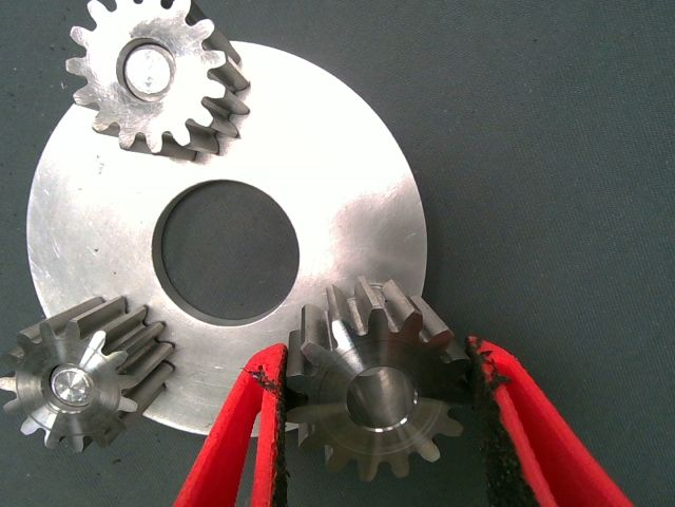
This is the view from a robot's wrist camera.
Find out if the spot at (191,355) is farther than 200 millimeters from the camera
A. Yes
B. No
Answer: B
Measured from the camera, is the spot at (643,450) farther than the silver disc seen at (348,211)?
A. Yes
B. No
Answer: A
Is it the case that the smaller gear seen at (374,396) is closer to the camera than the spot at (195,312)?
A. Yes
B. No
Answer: A
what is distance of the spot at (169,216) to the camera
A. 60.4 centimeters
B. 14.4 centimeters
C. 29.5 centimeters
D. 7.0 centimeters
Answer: B
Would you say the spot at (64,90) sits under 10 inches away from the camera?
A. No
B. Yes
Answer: B
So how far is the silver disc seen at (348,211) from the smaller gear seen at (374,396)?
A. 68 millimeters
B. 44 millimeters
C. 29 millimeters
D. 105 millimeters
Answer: A
